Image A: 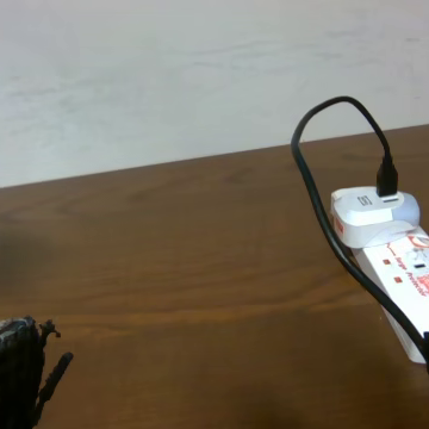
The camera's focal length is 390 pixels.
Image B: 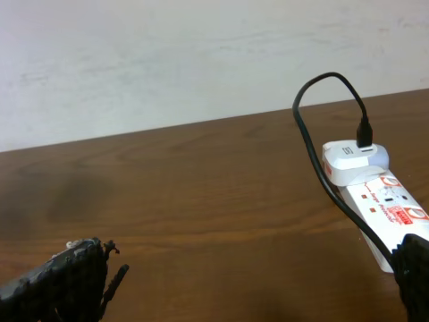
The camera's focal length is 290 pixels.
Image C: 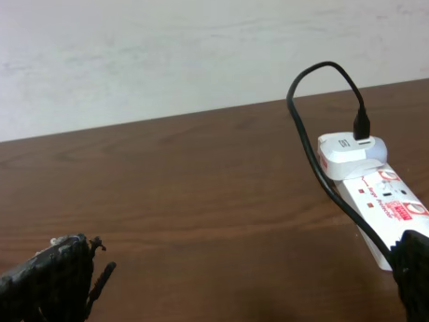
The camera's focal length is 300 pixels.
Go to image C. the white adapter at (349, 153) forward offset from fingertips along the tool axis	9 inches
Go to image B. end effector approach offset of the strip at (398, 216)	6 inches
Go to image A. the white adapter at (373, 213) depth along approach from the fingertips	9 inches
